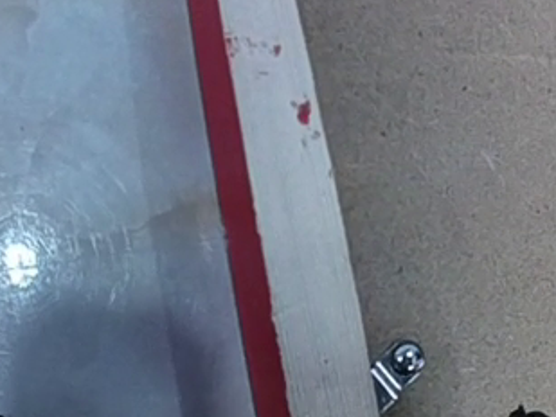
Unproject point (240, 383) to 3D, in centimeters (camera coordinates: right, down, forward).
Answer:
(-0.7, 3.3, 11.7)

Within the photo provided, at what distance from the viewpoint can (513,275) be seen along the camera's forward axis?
0.131 m

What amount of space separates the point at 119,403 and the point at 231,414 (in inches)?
0.82

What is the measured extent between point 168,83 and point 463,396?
0.284ft

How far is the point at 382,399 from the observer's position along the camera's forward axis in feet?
0.374

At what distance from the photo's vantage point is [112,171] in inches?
4.60

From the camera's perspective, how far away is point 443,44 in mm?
139

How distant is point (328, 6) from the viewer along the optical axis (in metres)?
0.131

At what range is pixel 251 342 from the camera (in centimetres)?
11.2

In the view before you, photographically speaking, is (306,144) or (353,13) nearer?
(306,144)

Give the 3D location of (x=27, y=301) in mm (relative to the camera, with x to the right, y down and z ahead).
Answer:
(-44, 17, 107)

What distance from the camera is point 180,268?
117mm

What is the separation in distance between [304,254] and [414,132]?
0.138 feet

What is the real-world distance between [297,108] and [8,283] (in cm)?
6.1

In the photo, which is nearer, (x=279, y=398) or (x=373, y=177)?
(x=279, y=398)

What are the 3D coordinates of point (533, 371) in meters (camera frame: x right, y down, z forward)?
(0.055, 0.036, 0.128)

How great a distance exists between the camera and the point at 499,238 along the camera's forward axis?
132 mm

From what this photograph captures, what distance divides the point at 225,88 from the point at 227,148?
0.42 inches

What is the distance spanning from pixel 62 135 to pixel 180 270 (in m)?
0.034

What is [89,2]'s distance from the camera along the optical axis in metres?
0.121

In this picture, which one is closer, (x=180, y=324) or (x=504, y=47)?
(x=180, y=324)
